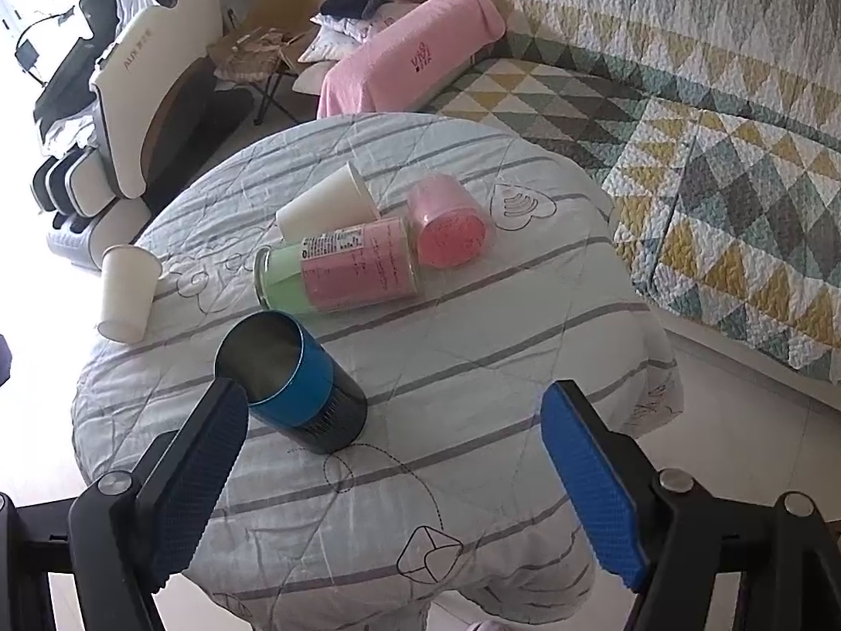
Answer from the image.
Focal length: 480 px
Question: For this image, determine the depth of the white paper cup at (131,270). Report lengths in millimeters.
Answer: I'd say 449 mm.

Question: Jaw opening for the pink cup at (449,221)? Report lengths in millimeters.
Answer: 62 mm

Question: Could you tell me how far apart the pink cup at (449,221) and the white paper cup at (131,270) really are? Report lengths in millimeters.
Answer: It's about 329 mm.

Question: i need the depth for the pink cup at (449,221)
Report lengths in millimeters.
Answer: That's 385 mm.

